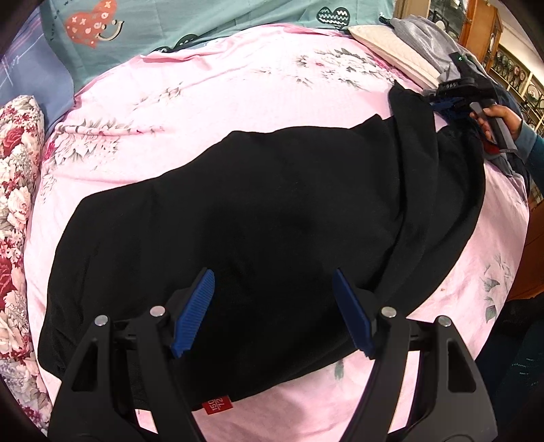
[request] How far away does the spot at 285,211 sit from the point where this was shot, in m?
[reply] 0.175 m.
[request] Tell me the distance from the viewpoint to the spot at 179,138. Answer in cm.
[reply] 24.4 cm.
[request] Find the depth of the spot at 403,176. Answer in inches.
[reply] 7.9 in.
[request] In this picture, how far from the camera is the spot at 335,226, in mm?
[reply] 170 mm.
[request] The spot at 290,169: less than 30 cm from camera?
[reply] Yes.
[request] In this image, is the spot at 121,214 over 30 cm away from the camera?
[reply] No.
